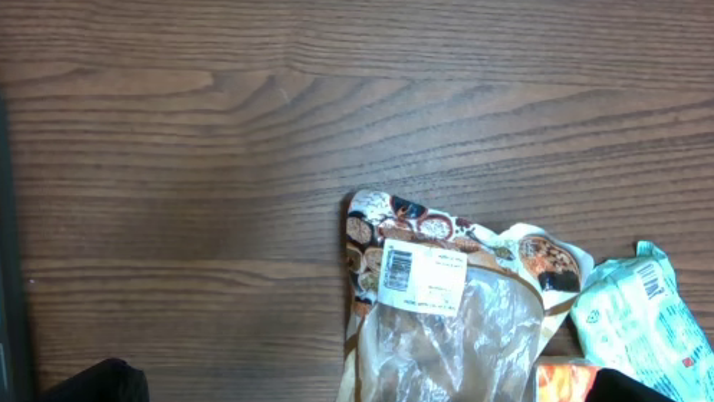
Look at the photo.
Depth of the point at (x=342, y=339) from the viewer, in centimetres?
approximately 31.1cm

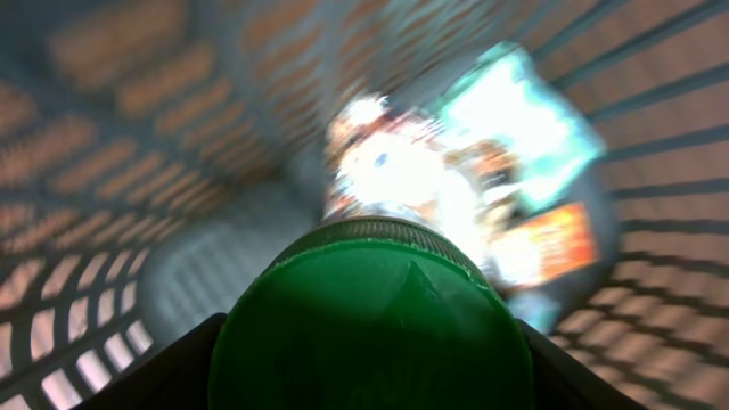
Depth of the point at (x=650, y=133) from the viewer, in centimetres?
approximately 26.6cm

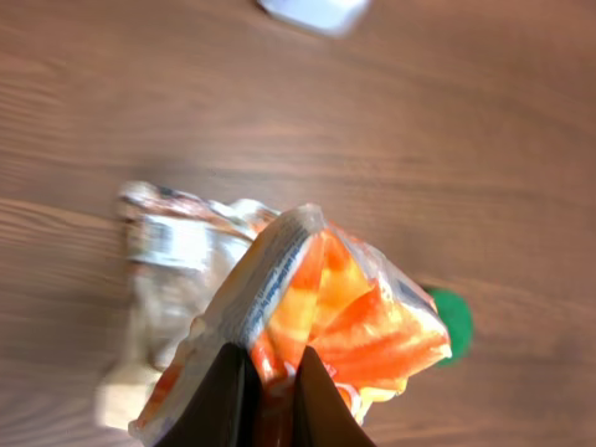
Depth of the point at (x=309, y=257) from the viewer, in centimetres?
approximately 9.4cm

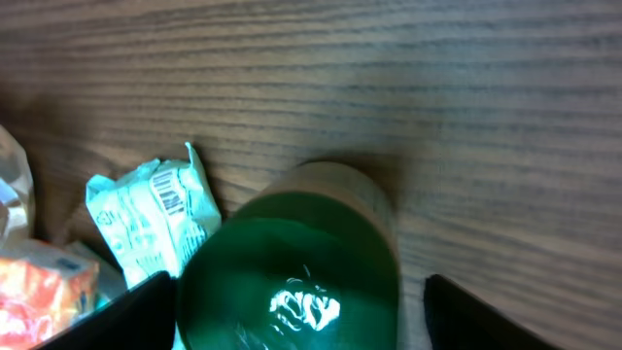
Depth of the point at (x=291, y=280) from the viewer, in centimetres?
approximately 8.0cm

